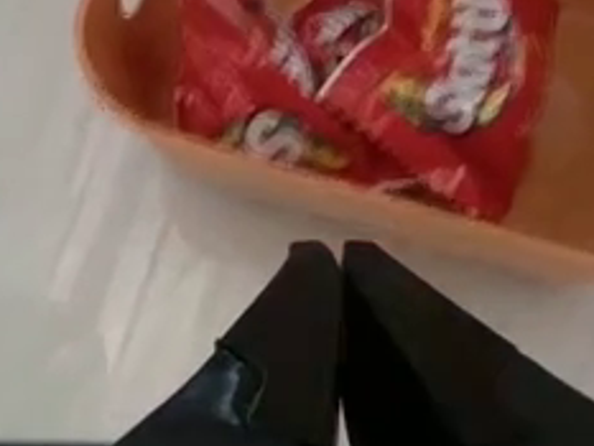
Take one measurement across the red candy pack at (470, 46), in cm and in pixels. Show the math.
Physical size ~ 4.5 cm
Endpoints: (385, 4), (545, 83)
Size in the image = sqrt((545 - 385)**2 + (83 - 4)**2) = 178 px
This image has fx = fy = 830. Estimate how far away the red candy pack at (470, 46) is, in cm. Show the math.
Depth = focal length * physical size / size in the image = 830 * 4.5 / 178 = 21.0 cm
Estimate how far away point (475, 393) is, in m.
0.064
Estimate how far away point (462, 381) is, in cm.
6.7
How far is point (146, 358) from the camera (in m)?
0.223
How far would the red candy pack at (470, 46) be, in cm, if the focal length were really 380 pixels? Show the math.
Depth = focal length * physical size / size in the image = 380 * 4.5 / 178 = 9.6 cm
